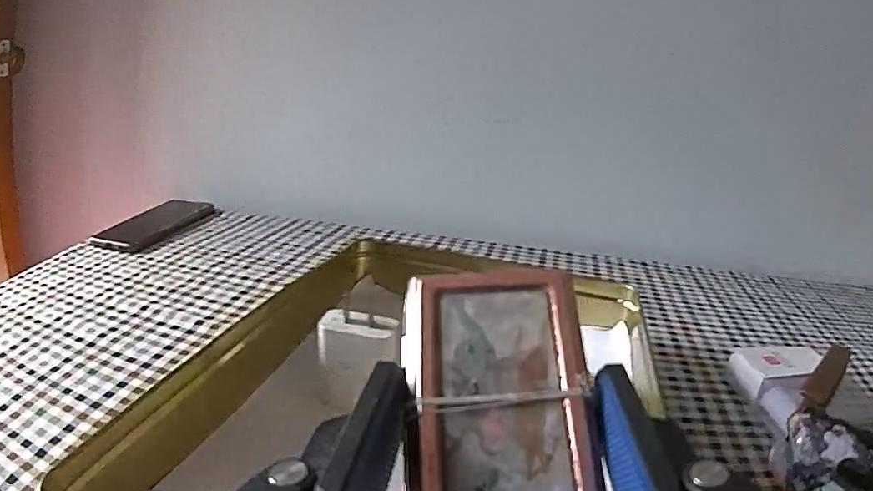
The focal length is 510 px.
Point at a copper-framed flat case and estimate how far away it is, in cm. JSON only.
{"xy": [502, 421], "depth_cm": 10.4}
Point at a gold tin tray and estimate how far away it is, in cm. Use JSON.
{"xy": [197, 379], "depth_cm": 18.6}
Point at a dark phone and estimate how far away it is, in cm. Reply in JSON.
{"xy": [155, 225], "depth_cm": 45.0}
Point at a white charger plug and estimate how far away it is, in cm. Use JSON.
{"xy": [351, 350], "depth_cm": 22.8}
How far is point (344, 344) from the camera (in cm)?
22.7
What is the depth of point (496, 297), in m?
0.122
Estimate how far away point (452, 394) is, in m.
0.107
